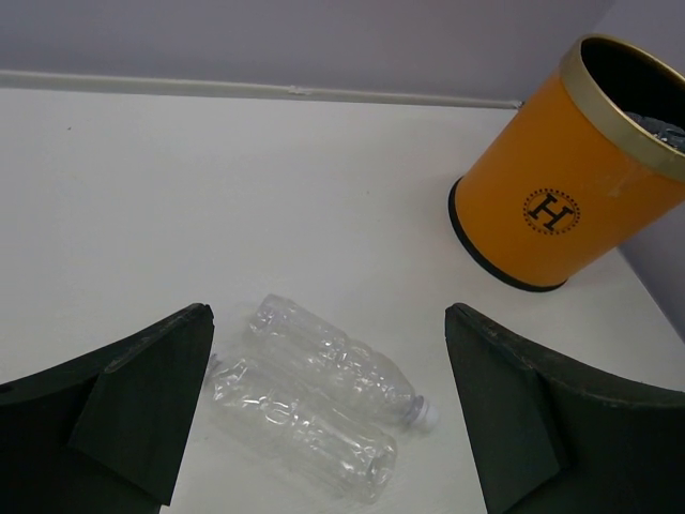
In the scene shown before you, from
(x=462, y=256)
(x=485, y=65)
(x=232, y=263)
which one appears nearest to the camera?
(x=232, y=263)

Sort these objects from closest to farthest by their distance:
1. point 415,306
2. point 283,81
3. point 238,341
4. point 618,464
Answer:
1. point 618,464
2. point 238,341
3. point 415,306
4. point 283,81

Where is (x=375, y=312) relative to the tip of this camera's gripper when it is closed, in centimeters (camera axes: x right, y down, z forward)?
(4.1, 4.2, 35.2)

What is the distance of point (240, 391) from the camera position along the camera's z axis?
40.2cm

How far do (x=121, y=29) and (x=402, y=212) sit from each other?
43.7cm

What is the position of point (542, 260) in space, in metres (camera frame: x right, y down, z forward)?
(0.264, -0.003, 0.561)

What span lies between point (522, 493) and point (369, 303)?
1.372ft

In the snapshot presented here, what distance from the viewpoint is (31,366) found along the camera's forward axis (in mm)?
357

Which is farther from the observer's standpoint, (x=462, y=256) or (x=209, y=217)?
(x=462, y=256)

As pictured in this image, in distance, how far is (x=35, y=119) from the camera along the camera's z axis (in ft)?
1.586

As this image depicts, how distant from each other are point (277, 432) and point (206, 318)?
0.948 feet

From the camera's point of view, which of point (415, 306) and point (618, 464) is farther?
point (415, 306)

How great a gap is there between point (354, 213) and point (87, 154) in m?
0.330

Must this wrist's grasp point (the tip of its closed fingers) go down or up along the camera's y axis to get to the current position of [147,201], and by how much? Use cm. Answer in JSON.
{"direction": "up", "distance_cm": 8.6}

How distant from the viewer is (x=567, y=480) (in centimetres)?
7.0

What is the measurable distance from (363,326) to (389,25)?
475 millimetres

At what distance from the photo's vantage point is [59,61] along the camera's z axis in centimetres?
53.2

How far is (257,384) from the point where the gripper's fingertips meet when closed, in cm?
29.2

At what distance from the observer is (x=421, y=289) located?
0.542 metres

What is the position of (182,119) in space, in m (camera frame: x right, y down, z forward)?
(-0.219, -0.193, 0.558)

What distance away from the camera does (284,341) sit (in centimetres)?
44.1

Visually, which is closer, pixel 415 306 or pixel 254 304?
pixel 254 304

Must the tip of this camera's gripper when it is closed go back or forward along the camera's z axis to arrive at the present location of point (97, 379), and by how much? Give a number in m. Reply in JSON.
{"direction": "back", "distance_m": 0.068}

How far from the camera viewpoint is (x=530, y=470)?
8.3 centimetres

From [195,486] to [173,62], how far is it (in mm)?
538

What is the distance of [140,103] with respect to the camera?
548 mm

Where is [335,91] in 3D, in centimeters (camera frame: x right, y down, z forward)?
(-1.7, -29.1, 70.8)
